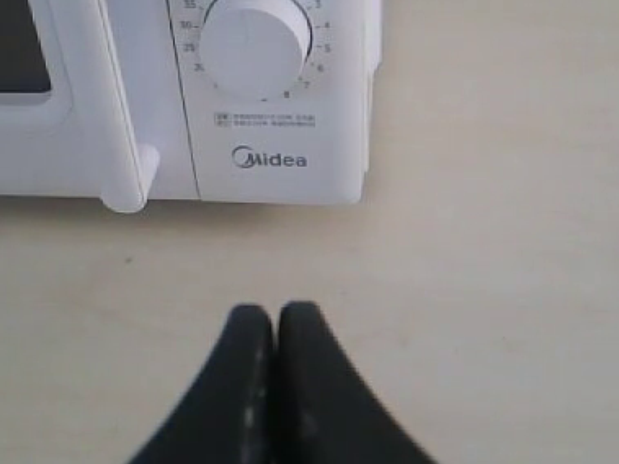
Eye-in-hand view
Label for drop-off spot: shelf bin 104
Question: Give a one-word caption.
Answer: Microwave

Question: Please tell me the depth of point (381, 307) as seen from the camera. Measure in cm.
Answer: 36.4

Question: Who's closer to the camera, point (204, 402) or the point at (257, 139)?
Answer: point (204, 402)

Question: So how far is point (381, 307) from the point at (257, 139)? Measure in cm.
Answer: 9.4

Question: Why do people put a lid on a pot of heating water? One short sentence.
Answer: A lid traps heat so the water boils faster.

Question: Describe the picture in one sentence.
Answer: A white Midea appliance with a round dial sits on a light wood-toned surface, with dark gripper fingers at the bottom.

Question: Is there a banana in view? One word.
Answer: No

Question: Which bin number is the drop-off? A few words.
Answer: Bin 104

